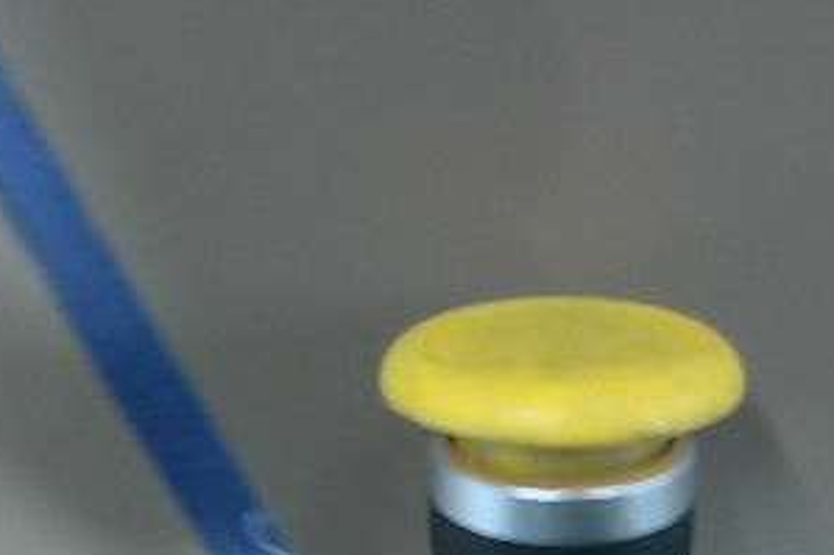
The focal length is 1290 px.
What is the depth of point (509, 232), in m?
0.184
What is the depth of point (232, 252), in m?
0.184
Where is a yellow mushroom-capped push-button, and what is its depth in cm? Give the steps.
Pixel: (559, 369)
Endpoints: (380, 373), (743, 373)
Size in the image = 743 - 380 = 363 px
Actual size ≈ 4.1 cm
Distance = focal length × actual size / size in the image = 1290 × 4.1 / 363 = 14.6 cm
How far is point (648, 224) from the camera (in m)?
0.185
